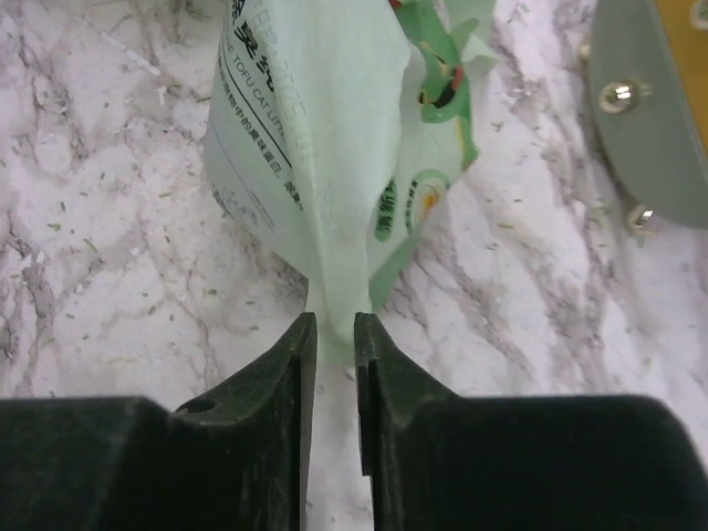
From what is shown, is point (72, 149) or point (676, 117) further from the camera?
point (72, 149)

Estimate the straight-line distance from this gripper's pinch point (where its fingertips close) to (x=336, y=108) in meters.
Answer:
0.076

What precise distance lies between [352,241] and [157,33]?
316mm

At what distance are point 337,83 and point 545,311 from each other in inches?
9.55

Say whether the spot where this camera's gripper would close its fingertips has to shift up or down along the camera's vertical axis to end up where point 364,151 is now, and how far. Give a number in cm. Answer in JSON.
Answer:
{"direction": "up", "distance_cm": 6.1}

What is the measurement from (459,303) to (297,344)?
228 millimetres

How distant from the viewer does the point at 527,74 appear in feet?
1.201

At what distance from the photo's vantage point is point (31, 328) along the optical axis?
303mm

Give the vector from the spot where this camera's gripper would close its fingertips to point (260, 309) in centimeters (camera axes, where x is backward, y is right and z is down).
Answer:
(-16.4, -6.2, 1.2)

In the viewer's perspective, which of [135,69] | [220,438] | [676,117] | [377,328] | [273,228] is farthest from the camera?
[135,69]

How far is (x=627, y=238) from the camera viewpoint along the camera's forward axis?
0.338 meters

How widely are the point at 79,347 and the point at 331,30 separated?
27.4 centimetres

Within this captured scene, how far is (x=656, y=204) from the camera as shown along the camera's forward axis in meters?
0.288

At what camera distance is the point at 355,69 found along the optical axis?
16.0 cm

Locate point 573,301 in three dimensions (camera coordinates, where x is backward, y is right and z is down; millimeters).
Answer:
(-325, 163, 25)

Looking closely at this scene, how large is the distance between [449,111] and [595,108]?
16.1cm

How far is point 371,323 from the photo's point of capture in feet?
0.430

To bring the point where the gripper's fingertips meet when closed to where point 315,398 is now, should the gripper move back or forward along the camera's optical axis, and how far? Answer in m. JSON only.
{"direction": "forward", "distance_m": 0.152}

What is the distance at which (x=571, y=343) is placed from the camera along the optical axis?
0.318 metres

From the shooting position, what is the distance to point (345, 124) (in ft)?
0.521

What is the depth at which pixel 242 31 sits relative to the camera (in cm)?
15.5

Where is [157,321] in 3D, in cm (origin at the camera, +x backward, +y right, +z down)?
(-30.8, -14.1, 3.8)

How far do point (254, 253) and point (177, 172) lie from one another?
90 millimetres

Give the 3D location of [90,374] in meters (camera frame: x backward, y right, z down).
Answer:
(-0.298, -0.184, 0.074)

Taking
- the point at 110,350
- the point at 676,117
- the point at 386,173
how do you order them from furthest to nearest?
the point at 110,350 → the point at 676,117 → the point at 386,173

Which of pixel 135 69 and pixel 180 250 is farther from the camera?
pixel 135 69

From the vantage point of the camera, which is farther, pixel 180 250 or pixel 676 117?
pixel 180 250
